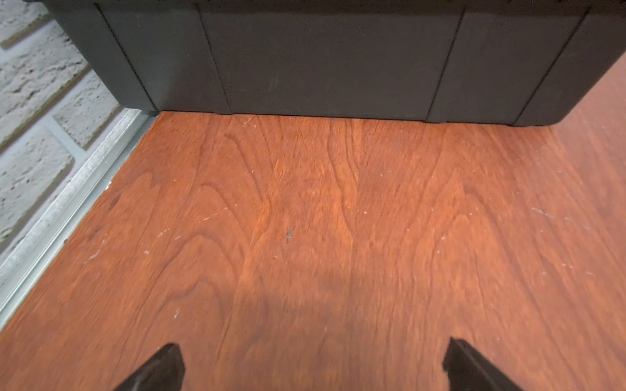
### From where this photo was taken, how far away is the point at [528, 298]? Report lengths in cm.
About 15.2 cm.

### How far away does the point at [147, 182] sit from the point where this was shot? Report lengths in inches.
About 8.7 in.

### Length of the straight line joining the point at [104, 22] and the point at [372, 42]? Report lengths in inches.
About 7.1 in.

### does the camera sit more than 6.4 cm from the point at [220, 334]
Yes.

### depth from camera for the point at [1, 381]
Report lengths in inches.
About 5.8 in.

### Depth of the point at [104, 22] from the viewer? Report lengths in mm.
About 188 mm.

